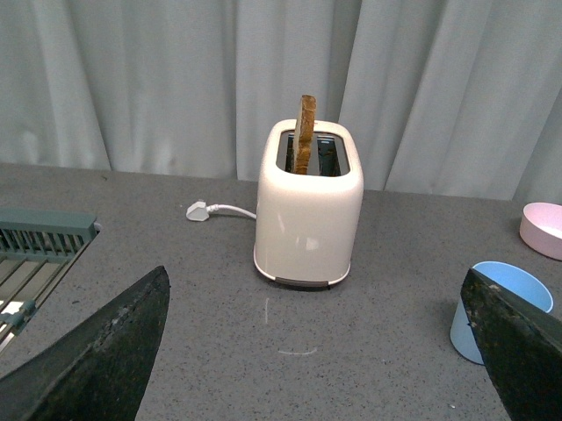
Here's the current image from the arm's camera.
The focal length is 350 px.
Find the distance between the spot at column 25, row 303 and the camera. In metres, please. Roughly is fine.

0.45

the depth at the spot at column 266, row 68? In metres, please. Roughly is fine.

0.61

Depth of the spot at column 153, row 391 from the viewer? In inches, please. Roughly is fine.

14

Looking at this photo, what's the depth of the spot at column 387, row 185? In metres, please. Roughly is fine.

0.71

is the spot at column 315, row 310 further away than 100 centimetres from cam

no

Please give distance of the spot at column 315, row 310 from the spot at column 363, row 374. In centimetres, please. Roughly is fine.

10

